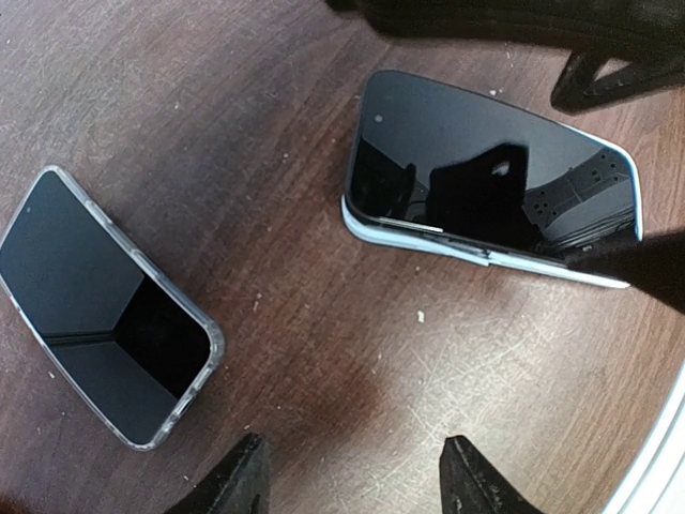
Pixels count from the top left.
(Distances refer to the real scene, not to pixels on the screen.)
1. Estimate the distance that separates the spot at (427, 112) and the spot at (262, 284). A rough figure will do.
~0.10 m
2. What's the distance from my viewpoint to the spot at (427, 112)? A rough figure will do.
~0.14 m
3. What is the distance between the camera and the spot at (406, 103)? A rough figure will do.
~0.14 m
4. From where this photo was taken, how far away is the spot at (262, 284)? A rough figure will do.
~0.15 m
